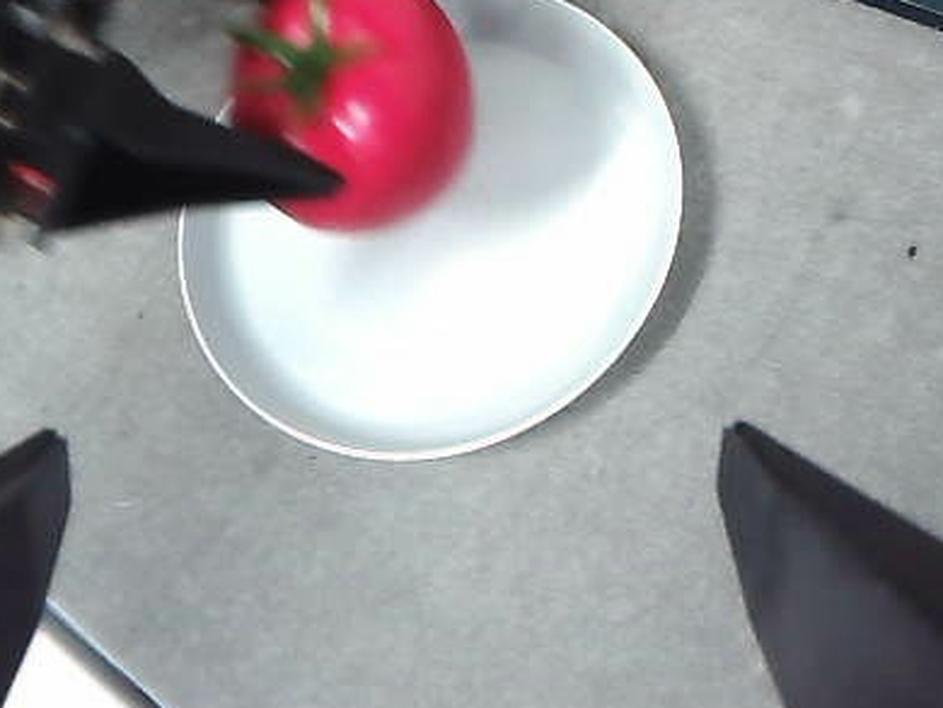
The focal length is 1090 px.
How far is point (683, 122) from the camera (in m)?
0.389
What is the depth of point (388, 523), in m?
0.363
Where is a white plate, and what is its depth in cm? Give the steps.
Position in the image: (426, 337)
Endpoints: (262, 417), (637, 61)
Apparent size = √((637 - 262)² + (417 - 61)²) = 517 px
True size ≈ 18.1 cm
Depth = focal length · true size / apparent size = 1090 · 18.1 / 517 = 38.2 cm
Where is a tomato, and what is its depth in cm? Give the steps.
Position in the image: (351, 64)
Endpoints: (276, 137), (458, 38)
Apparent size = √((458 - 276)² + (137 - 38)²) = 207 px
True size ≈ 5.9 cm
Depth = focal length · true size / apparent size = 1090 · 5.9 / 207 = 31.1 cm
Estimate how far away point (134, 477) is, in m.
0.397
